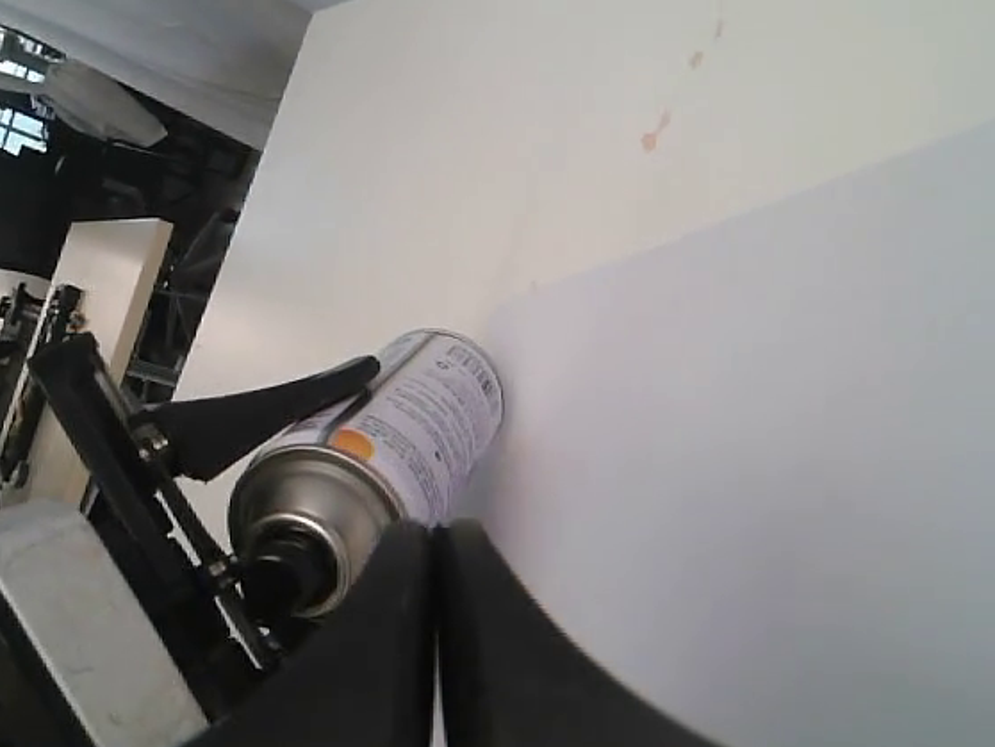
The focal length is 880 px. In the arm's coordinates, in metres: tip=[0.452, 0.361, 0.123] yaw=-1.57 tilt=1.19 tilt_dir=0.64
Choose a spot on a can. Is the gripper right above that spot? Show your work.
Can: at (386, 455)
Where the gripper would land: (944, 722)
Offset right in the image ≈ -0.081 m
Offset up in the image ≈ 0.067 m
Image right, in the arm's axes = (cos(yaw), sin(yaw)) = (cos(-1.57), sin(-1.57)) = (0.001, -1.000)
Image up, in the arm's axes = (-sin(yaw), cos(yaw)) = (1.000, 0.001)
Move = offset right · image right + offset up · image up = -0.081 · (0.001, -1.000) + 0.067 · (1.000, 0.001) = (0.067, 0.081) m
Target = tip + move = (0.452, 0.361) + (0.067, 0.081) = (0.519, 0.442) m
Length of the move = √(0.067² + 0.081²) = 0.105 m
Lined up (within 0.02 m)? 0.105 ≥ 0.02, so no
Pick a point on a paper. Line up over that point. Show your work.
Paper: at (735, 485)
Where the gripper would land: (944, 722)
Offset right in the image ≈ -0.040 m
Offset up in the image ≈ 0.066 m
Image right, in the arm's axes = (cos(yaw), sin(yaw)) = (cos(-1.57), sin(-1.57)) = (0.001, -1.000)
Image up, in the arm's axes = (-sin(yaw), cos(yaw)) = (1.000, 0.001)
Move = offset right · image right + offset up · image up = -0.040 · (0.001, -1.000) + 0.066 · (1.000, 0.001) = (0.066, 0.040) m
Target = tip + move = (0.452, 0.361) + (0.066, 0.040) = (0.518, 0.401) m
Length of the move = √(0.066² + 0.040²) = 0.077 m
Lined up before the move (within 0.02 m)? 0.077 ≥ 0.02, so no
